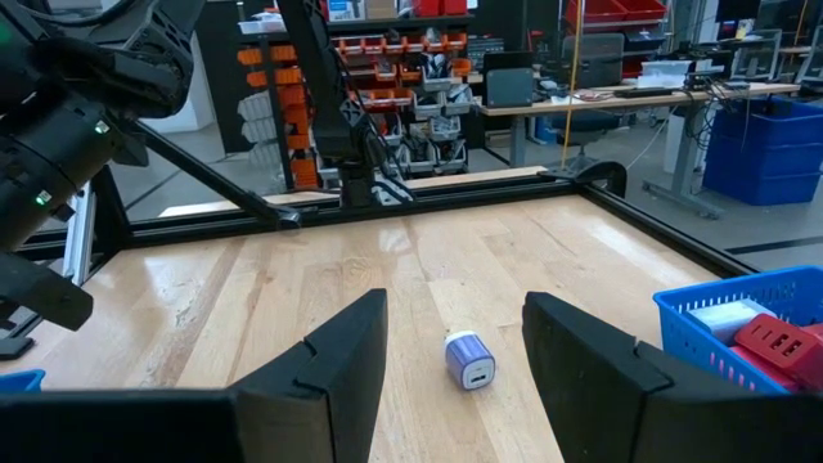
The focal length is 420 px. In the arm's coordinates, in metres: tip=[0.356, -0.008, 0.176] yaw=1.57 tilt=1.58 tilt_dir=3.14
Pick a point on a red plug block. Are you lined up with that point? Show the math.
Red plug block: at (790, 347)
Going straight down, the gripper lands: below the image
Offset right in the image ≈ 0.214 m
Offset up in the image ≈ 0.120 m
Image right, in the arm's axes = (cos(yaw), sin(yaw)) = (cos(1.57), sin(1.57)) = (0.001, 1.000)
Image up, in the arm's axes = (-sin(yaw), cos(yaw)) = (-1.000, 0.001)
Move = offset right × image right + offset up × image up = 0.214 × (0.001, 1.000) + 0.120 × (-1.000, 0.001) = (-0.120, 0.214) m
New position = tip + move = (0.356, -0.008) + (-0.120, 0.214) = (0.236, 0.206) m
Length of the move = √((-0.120)² + 0.214²) = 0.245 m
Lined up (within 0.02 m)? 0.245 ≥ 0.02, so no
